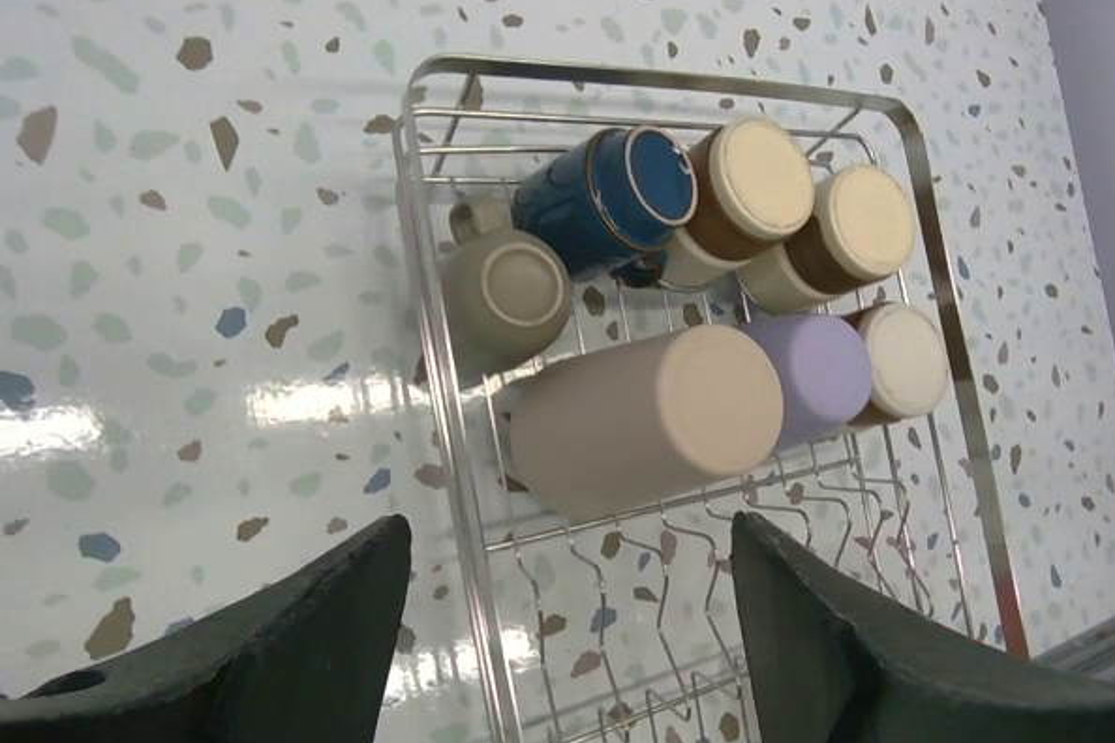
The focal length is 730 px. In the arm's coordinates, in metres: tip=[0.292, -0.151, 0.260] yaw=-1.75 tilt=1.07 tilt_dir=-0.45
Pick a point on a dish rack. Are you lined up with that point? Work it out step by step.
Dish rack: at (620, 704)
Going straight down, the gripper lands at: (370, 525)
Gap right in the picture ≈ 0.144 m
Gap up in the picture ≈ -0.101 m
Picture right, in the arm's axes = (cos(yaw), sin(yaw)) = (cos(-1.75), sin(-1.75)) = (-0.178, -0.984)
Picture up, in the arm's axes = (-sin(yaw), cos(yaw)) = (0.984, -0.178)
Move = gap right × picture right + gap up × picture up = 0.144 × (-0.178, -0.984) + (-0.101) × (0.984, -0.178) = (-0.125, -0.124) m
New position = tip + move = (0.292, -0.151) + (-0.125, -0.124) = (0.167, -0.275) m
Length of the move = √((-0.125)² + (-0.124)²) = 0.176 m
Lined up (within 0.02 m)? 0.176 ≥ 0.02, so no
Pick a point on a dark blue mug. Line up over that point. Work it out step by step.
Dark blue mug: at (607, 203)
Going straight down, the gripper lands at: (370, 525)
Gap right in the picture ≈ 0.082 m
Gap up in the picture ≈ 0.148 m
Picture right, in the arm's axes = (cos(yaw), sin(yaw)) = (cos(-1.75), sin(-1.75)) = (-0.178, -0.984)
Picture up, in the arm's axes = (-sin(yaw), cos(yaw)) = (0.984, -0.178)
Move = gap right × picture right + gap up × picture up = 0.082 × (-0.178, -0.984) + 0.148 × (0.984, -0.178) = (0.131, -0.107) m
New position = tip + move = (0.292, -0.151) + (0.131, -0.107) = (0.423, -0.258) m
Length of the move = √(0.131² + (-0.107)²) = 0.169 m
Lined up to begin with (within 0.02 m)? 0.169 ≥ 0.02, so no
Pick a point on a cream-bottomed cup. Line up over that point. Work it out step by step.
Cream-bottomed cup: at (507, 291)
Going straight down, the gripper lands at: (370, 525)
Gap right in the picture ≈ 0.042 m
Gap up in the picture ≈ 0.104 m
Picture right, in the arm's axes = (cos(yaw), sin(yaw)) = (cos(-1.75), sin(-1.75)) = (-0.178, -0.984)
Picture up, in the arm's axes = (-sin(yaw), cos(yaw)) = (0.984, -0.178)
Move = gap right × picture right + gap up × picture up = 0.042 × (-0.178, -0.984) + 0.104 × (0.984, -0.178) = (0.095, -0.060) m
New position = tip + move = (0.292, -0.151) + (0.095, -0.060) = (0.387, -0.211) m
Length of the move = √(0.095² + (-0.060)²) = 0.112 m
Lined up to begin with (within 0.02 m)? 0.112 ≥ 0.02, so no
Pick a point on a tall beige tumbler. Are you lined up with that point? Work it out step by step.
Tall beige tumbler: at (627, 426)
Going straight down, the gripper lands at: (370, 525)
Gap right in the picture ≈ 0.073 m
Gap up in the picture ≈ 0.039 m
Picture right, in the arm's axes = (cos(yaw), sin(yaw)) = (cos(-1.75), sin(-1.75)) = (-0.178, -0.984)
Picture up, in the arm's axes = (-sin(yaw), cos(yaw)) = (0.984, -0.178)
Move = gap right × picture right + gap up × picture up = 0.073 × (-0.178, -0.984) + 0.039 × (0.984, -0.178) = (0.025, -0.079) m
New position = tip + move = (0.292, -0.151) + (0.025, -0.079) = (0.317, -0.230) m
Length of the move = √(0.025² + (-0.079)²) = 0.083 m
Lined up (within 0.02 m)? 0.083 ≥ 0.02, so no
